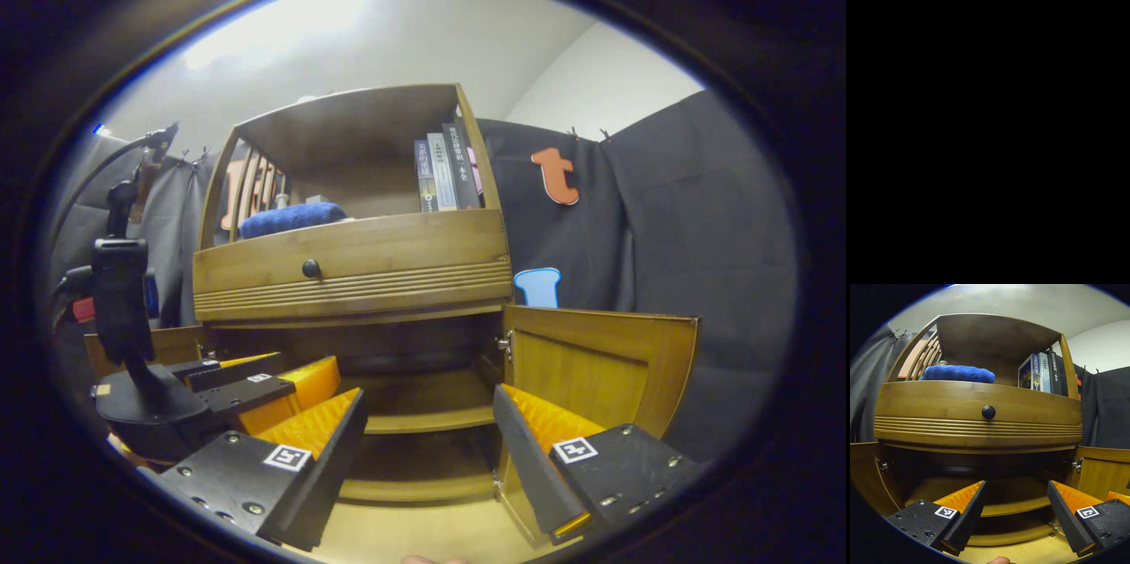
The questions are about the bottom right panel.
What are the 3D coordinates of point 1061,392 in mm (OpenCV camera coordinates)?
(242, -130, 370)

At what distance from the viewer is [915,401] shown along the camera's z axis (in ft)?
0.705

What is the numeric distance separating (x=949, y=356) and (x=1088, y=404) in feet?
3.485

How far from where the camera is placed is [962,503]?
87 millimetres

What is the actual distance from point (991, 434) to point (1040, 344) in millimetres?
551

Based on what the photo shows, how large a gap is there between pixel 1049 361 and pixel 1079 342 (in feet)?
5.399

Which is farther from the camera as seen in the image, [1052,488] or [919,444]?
[919,444]

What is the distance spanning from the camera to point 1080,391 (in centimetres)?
75.8

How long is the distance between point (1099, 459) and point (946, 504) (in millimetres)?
313

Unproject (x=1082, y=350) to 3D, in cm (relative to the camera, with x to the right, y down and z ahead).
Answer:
(115.5, -116.5, 104.2)

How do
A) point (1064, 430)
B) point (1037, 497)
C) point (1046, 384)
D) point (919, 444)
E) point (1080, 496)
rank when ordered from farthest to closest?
point (1046, 384) → point (1037, 497) → point (1064, 430) → point (919, 444) → point (1080, 496)

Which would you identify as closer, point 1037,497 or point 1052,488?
point 1052,488

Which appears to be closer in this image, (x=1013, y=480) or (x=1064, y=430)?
(x=1064, y=430)

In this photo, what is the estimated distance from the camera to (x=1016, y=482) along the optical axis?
18.45 inches

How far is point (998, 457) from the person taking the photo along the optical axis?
1.833 feet

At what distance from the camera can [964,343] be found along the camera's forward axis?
503 mm

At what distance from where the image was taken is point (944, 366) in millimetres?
253

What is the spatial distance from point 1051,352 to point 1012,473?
2.150 feet

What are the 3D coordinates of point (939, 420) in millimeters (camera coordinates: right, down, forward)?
(-96, -8, 221)

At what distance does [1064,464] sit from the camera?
32.2 cm

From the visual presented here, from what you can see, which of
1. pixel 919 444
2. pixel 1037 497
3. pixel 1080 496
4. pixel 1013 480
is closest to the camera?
pixel 1080 496

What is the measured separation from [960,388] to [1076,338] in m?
2.170

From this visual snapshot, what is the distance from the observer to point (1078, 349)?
111.7 centimetres
